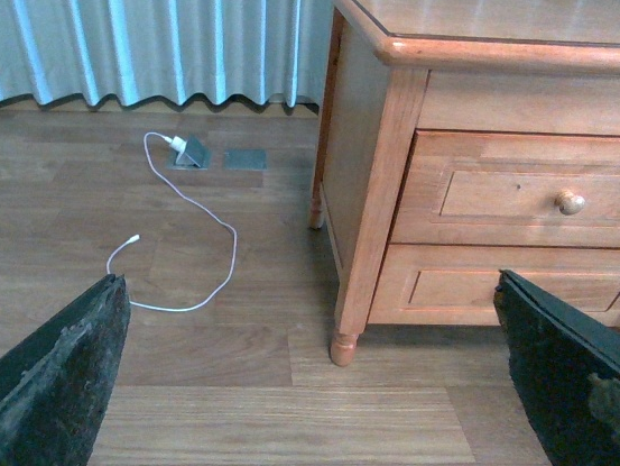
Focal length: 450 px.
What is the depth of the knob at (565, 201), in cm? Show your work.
Physical size ≈ 3.0 cm
Endpoints: (556, 197), (581, 209)
Size in pixels = √((581 − 556)² + (209 − 197)²) = 28 px
Distance = focal length × physical size ÷ size in pixels = 450 × 3.0 ÷ 28 = 48.2 cm
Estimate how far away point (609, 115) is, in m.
0.456
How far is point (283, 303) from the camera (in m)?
0.823
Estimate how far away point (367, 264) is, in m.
0.567
